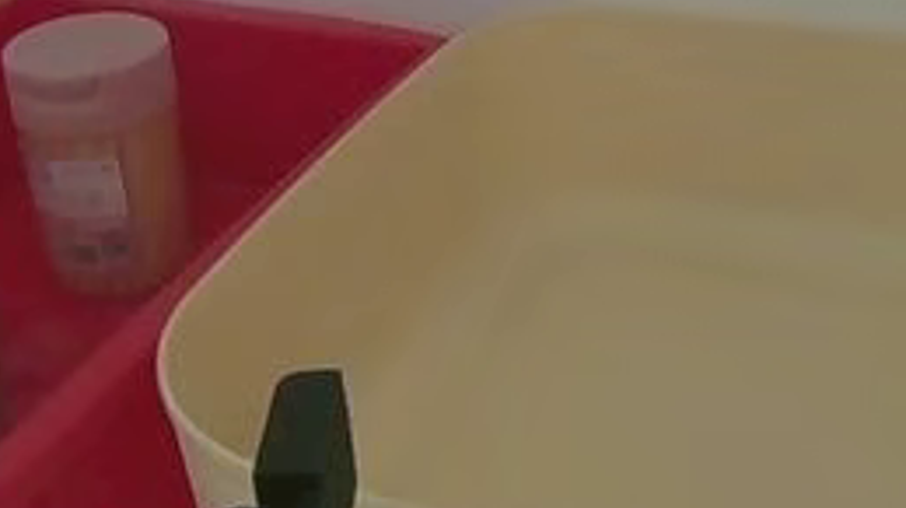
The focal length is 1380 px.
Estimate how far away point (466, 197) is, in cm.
45.7
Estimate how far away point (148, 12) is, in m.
0.49
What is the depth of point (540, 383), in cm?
41.1
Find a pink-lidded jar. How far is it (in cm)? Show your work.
Position in the image: (92, 78)
Endpoints: (81, 14), (120, 291)
Apparent size = sqrt((120 - 81)^2 + (291 - 14)^2) = 280 px
True size: about 8.9 cm
Depth = focal length * true size / apparent size = 1380 * 8.9 / 280 = 43.9 cm
